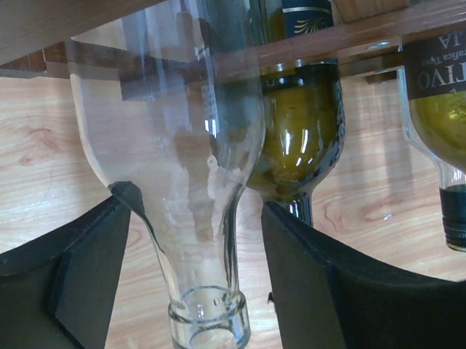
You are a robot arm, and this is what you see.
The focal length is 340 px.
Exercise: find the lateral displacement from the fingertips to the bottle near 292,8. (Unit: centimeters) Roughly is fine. 4 centimeters right
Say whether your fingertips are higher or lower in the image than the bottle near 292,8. lower
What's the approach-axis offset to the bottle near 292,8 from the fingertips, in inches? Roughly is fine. 3 inches
